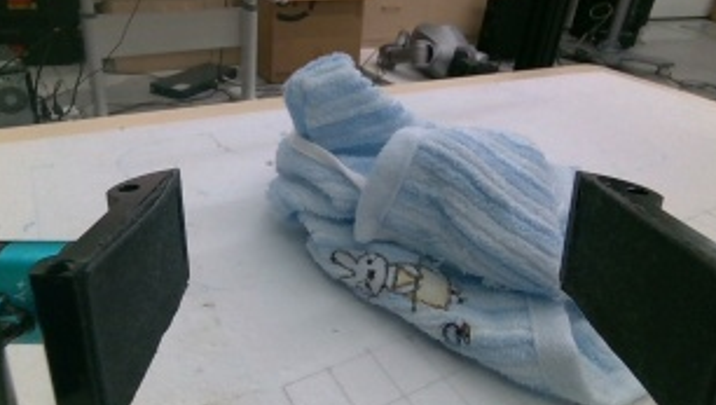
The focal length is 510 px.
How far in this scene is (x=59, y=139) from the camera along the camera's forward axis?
34.7 centimetres

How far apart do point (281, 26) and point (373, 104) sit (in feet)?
7.283

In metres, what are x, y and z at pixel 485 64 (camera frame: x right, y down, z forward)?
(0.611, -0.668, 2.463)

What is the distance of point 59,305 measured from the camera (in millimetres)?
61

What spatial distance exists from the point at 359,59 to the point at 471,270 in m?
2.529

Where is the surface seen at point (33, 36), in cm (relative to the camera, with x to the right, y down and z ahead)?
(-153.8, -78.7, 226.4)

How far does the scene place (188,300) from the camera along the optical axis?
22.4 cm

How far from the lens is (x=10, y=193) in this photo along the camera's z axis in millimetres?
282

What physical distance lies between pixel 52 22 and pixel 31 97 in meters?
1.159

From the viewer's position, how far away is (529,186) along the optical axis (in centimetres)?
22.2

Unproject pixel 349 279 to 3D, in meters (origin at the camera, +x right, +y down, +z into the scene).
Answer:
(-0.004, 0.036, 0.239)

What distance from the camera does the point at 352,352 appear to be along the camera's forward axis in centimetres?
21.1

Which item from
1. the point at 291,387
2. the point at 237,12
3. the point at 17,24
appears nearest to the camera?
the point at 291,387

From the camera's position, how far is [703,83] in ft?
10.060

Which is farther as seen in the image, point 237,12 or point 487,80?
point 237,12

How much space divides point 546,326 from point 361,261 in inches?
3.18

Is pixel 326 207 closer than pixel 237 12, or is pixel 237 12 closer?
pixel 326 207

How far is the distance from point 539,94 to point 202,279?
44.1 centimetres

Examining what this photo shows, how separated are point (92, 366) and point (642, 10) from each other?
4.204 meters

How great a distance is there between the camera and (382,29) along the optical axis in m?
2.863

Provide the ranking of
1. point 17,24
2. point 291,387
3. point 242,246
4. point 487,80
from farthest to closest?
point 17,24
point 487,80
point 242,246
point 291,387

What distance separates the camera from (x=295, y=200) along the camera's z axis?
0.254 meters

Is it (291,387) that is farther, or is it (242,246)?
(242,246)
